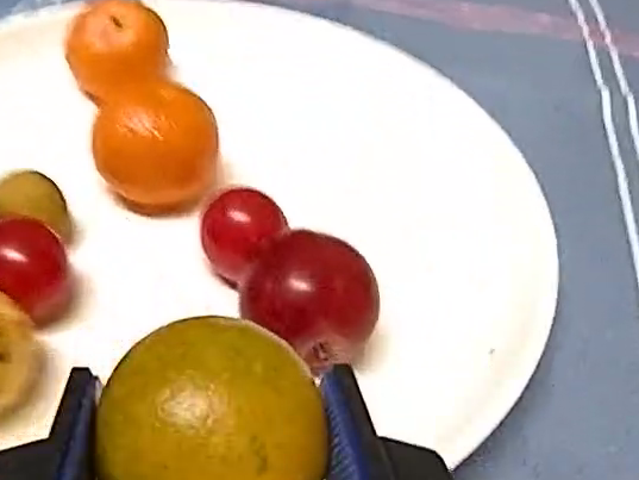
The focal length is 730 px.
Judging by the image, how wide do you think the orange fruit near (x=156, y=137) is? Answer: around 43 mm
The orange fruit near (x=156, y=137) and the white plate: which of them is farther from the lens? Answer: the white plate
What's the distance between the orange fruit near (x=156, y=137) and the white plate near (x=368, y=148)? Answer: around 89 mm
